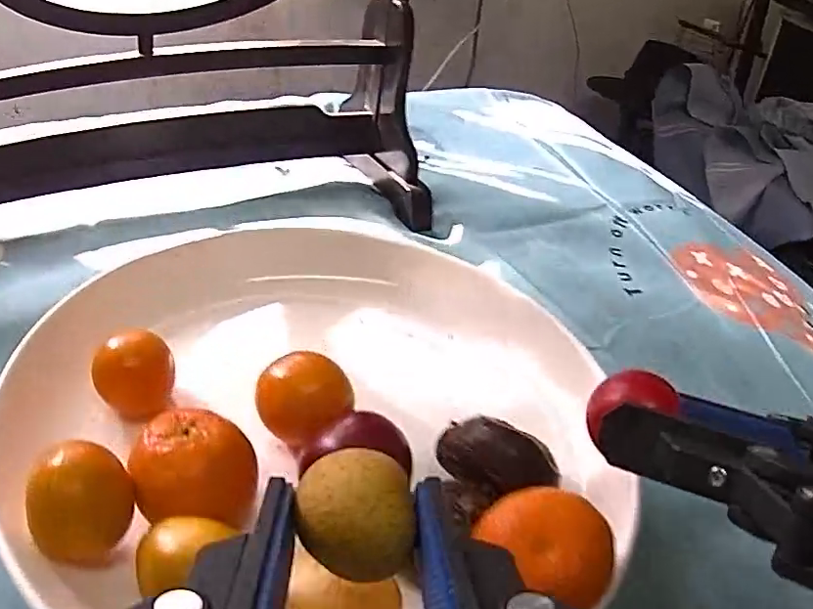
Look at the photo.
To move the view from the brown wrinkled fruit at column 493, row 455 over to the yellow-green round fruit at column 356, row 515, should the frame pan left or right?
Left.
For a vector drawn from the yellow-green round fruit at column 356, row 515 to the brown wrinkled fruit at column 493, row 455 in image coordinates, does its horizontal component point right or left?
Right.
